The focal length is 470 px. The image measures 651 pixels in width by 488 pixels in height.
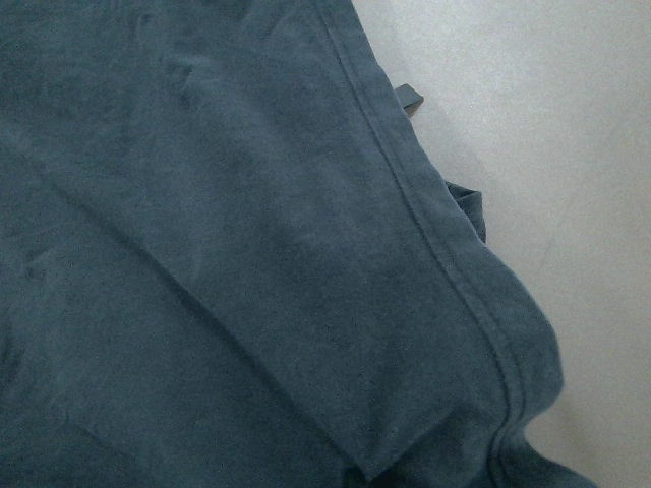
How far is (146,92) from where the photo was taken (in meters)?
0.34

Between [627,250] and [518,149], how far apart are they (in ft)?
0.26

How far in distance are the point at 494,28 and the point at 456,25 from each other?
0.02m

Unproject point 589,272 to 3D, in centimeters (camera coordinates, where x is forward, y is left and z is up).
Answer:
(24.5, -13.7, -1.6)

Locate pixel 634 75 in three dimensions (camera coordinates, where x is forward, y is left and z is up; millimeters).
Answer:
(268, -176, 96)

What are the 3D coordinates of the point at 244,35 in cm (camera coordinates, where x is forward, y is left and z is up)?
(33.1, 5.8, 14.6)

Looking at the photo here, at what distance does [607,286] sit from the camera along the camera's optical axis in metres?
0.24

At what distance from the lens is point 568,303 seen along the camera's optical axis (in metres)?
0.24

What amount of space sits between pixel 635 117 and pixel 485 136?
3.15 inches

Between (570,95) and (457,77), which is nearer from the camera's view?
(570,95)

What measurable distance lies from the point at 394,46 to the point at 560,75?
10.6 centimetres

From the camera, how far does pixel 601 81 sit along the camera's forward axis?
27.2cm

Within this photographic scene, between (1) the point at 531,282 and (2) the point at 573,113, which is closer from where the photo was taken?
(1) the point at 531,282

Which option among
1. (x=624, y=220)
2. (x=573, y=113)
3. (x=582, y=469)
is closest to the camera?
(x=582, y=469)

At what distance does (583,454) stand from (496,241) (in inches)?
4.42

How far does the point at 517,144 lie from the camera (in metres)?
0.27

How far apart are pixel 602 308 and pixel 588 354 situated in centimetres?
2.5

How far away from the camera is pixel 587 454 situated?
0.733 feet

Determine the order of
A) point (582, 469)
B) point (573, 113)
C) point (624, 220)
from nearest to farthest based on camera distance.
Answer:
point (582, 469) < point (624, 220) < point (573, 113)

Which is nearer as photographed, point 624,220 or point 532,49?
point 624,220

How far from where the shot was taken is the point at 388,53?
1.032 ft

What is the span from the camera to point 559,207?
258 mm

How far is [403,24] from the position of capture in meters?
0.32
